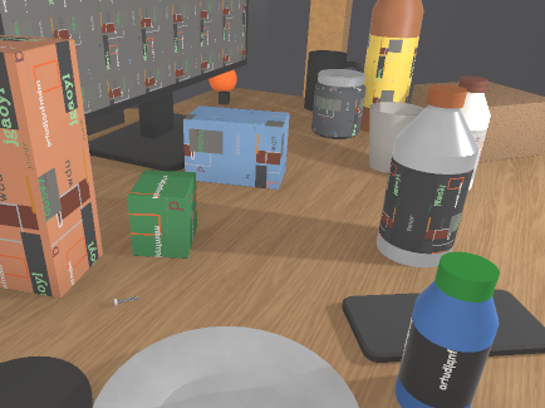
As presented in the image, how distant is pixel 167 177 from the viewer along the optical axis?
45.7cm

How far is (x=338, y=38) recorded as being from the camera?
7.876 feet

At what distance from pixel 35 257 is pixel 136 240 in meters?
0.093

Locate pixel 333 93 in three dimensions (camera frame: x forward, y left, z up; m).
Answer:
(0.752, -0.091, 0.168)

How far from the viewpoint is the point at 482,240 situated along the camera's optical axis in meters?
0.507

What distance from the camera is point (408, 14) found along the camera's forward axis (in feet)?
2.436

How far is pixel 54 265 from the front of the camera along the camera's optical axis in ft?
1.199

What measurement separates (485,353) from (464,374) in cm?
1.7

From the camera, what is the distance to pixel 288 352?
323 mm

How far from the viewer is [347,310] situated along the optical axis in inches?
14.87

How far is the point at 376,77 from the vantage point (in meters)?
0.789

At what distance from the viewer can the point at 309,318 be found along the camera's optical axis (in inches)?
14.87

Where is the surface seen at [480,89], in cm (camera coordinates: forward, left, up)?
(57.4, -23.5, 12.9)

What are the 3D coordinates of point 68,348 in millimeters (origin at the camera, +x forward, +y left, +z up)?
(330, 145, -103)

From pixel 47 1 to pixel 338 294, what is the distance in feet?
1.327
